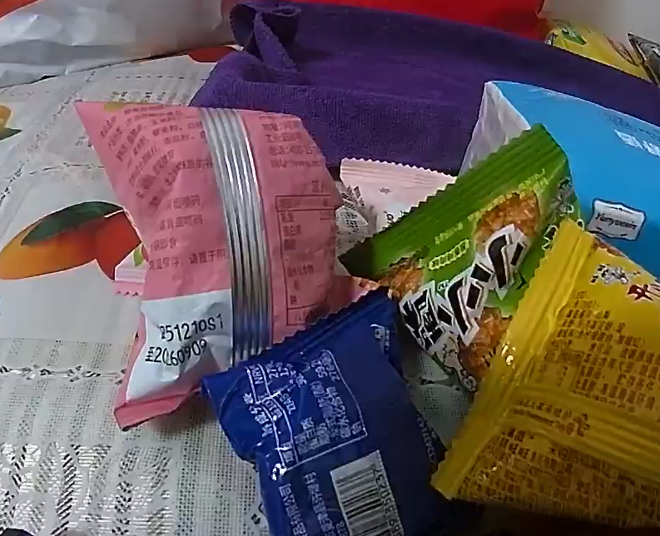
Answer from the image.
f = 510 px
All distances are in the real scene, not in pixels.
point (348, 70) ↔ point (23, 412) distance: 29 cm
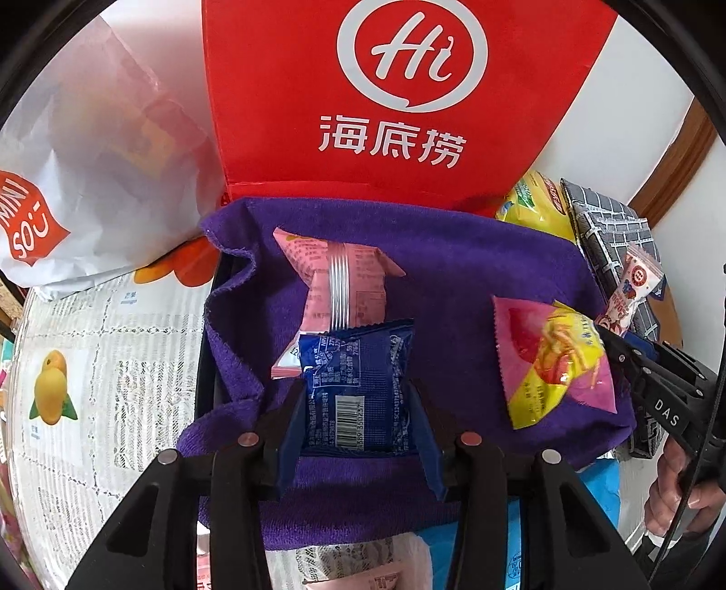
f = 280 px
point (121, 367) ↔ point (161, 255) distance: 10 cm
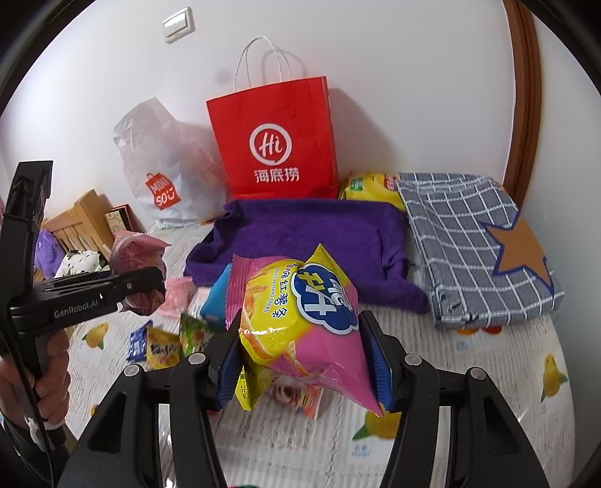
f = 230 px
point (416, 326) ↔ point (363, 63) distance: 49 cm
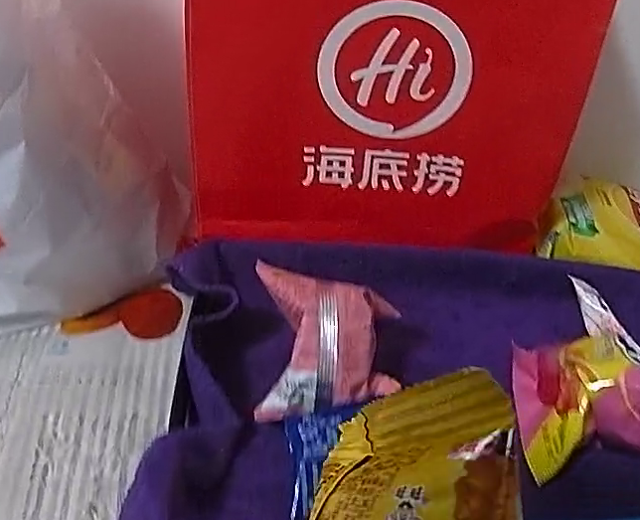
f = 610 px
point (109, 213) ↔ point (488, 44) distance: 23 cm
